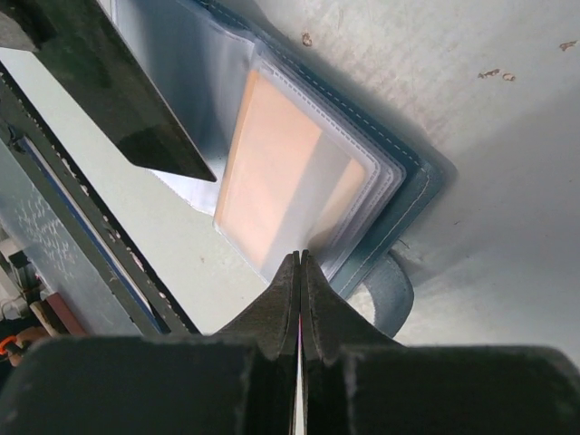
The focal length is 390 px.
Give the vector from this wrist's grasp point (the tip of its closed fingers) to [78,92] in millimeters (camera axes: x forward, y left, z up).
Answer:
(3, 85, 65)

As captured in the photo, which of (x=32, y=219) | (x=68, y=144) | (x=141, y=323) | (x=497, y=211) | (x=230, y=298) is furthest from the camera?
(x=32, y=219)

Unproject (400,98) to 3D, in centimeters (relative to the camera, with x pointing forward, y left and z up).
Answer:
(11.0, -3.1, 3.4)

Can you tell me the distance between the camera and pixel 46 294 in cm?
75.5

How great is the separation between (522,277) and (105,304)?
47.5cm

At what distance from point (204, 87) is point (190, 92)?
11mm

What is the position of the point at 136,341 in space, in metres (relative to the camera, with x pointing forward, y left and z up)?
(0.034, 0.013, -0.011)

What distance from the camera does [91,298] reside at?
517 millimetres

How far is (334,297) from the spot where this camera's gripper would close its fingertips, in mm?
52

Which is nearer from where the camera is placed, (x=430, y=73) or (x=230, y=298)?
(x=430, y=73)

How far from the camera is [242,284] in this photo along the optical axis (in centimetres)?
22.8

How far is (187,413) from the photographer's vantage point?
3.0 centimetres

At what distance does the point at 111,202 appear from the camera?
313 mm

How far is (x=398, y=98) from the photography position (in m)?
0.110

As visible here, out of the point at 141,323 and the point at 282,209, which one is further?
the point at 141,323

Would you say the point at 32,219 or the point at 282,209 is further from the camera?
the point at 32,219

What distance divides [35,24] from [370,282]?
144 millimetres

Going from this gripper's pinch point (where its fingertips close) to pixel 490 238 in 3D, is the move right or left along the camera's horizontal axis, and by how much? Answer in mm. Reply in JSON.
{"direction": "right", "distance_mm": 54}

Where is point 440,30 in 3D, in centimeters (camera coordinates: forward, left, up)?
(9.4, -3.7, 4.6)

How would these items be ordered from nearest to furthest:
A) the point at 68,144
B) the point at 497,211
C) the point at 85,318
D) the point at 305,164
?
the point at 497,211
the point at 305,164
the point at 68,144
the point at 85,318

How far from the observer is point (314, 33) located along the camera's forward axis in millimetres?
119

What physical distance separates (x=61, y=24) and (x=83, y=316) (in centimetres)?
60.2

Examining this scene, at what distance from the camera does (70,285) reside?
0.572m

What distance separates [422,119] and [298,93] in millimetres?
38

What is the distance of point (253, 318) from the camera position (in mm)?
86

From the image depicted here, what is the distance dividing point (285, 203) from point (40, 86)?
260 mm

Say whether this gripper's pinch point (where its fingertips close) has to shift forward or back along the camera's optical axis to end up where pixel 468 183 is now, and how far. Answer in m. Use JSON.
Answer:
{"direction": "back", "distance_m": 0.042}
